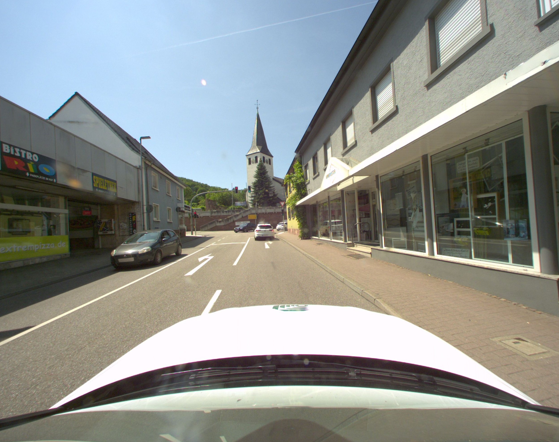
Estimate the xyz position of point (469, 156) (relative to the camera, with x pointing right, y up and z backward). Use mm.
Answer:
(4282, 1431, -4736)

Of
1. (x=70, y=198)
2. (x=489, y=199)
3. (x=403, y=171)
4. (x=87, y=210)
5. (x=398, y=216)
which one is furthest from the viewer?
(x=87, y=210)

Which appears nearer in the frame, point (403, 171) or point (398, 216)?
point (403, 171)

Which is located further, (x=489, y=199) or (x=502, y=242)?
(x=489, y=199)

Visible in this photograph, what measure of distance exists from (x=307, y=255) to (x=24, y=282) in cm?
947

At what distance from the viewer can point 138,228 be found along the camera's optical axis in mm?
16386

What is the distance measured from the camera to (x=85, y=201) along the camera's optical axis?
14.0m

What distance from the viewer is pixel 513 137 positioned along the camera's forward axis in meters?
3.39

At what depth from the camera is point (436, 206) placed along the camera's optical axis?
5.59m

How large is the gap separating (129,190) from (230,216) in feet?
134

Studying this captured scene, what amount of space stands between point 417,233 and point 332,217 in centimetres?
572

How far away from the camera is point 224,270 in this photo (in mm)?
7118

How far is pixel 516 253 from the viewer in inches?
134

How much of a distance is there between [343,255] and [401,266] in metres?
2.62

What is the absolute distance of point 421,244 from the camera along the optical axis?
18.6ft

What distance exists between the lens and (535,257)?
3164mm

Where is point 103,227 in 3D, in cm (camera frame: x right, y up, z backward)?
(-1200, -44, -1540)

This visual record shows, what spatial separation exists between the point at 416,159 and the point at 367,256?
366cm

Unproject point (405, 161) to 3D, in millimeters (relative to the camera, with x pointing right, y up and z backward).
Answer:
(3395, 1573, -5717)

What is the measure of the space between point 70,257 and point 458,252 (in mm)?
16475

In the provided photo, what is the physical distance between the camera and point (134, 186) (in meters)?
16.0

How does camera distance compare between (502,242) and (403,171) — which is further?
(403,171)

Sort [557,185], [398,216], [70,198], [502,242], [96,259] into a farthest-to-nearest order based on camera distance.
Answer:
[70,198], [96,259], [398,216], [502,242], [557,185]
